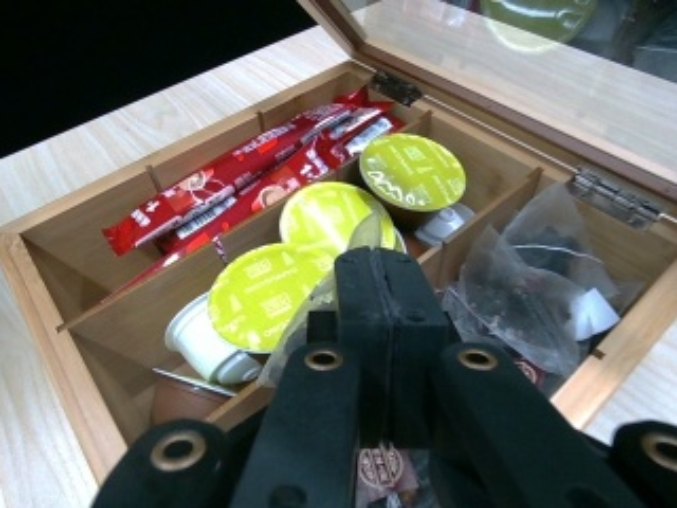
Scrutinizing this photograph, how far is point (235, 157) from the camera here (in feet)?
0.755

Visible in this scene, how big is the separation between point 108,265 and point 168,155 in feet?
0.228

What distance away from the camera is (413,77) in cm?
26.4

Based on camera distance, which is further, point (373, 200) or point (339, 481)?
point (373, 200)

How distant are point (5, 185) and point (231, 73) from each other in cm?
22.1

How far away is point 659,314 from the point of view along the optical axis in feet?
0.543

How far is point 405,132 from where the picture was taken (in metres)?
0.247

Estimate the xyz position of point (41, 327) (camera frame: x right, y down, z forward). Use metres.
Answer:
(-0.116, 0.028, 0.176)

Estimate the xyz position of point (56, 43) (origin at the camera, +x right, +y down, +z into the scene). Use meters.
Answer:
(-0.397, -0.296, 0.634)

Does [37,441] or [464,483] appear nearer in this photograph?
[464,483]

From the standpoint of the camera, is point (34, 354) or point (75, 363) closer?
point (75, 363)

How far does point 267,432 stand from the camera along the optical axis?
5.8cm

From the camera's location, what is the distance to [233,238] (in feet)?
0.678

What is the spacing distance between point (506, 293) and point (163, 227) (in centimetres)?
15.2

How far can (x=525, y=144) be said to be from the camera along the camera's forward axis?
23.2 cm

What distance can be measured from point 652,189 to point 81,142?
405 millimetres

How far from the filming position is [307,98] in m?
0.282

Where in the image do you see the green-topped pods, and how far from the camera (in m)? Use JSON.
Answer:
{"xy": [409, 168], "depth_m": 0.225}
